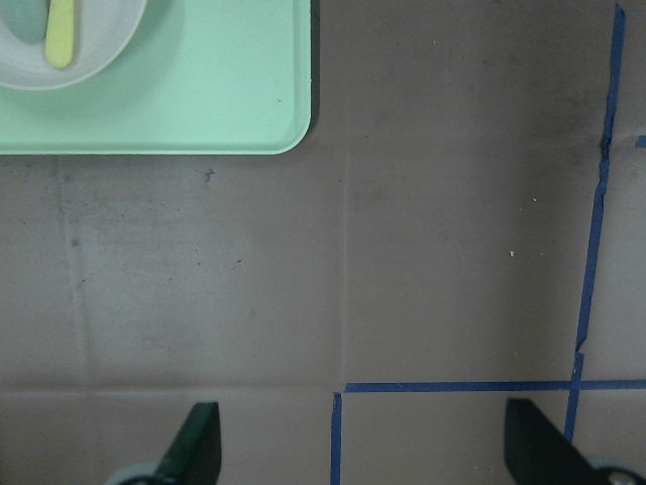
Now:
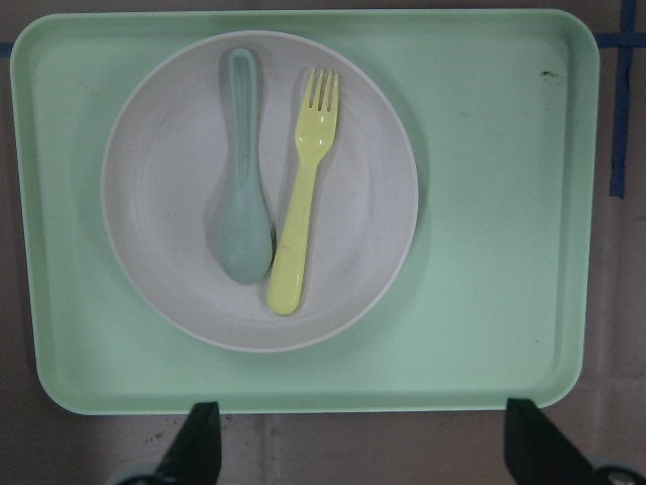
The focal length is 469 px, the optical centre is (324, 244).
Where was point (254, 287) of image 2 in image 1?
[38, 47]
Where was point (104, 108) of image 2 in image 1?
out of view
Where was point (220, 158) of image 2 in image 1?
out of view
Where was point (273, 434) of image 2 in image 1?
[67, 181]
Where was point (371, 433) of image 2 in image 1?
[148, 180]
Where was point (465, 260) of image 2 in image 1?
[215, 25]
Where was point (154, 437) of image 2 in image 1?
out of view
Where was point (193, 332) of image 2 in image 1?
out of view
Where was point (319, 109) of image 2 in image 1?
out of view
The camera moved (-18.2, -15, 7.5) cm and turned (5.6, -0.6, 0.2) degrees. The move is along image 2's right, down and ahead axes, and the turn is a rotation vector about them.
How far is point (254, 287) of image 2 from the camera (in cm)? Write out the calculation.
Same point in image 1: (38, 47)
Lens distortion: small
Without the rotation = (38, 47) rotated by (-5.6, 0.6, -0.2) degrees = (54, 101)
Shift in x = 54 - 254 = -200 px
Pixels from centre = 54 - 324 = -270 px
Depth = (focal length · move right - pixels from centre · move ahead) / shift = (469 · (-18.2) - (-270) · 7.5) / (-200) = (-8535.8 - (-2025)) / (-200) = -6510.8 / (-200) = 32.6 cm
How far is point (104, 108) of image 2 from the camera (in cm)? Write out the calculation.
Same point in image 1: out of view, so can't triangulate
Estimated depth ≈ 31.0 cm
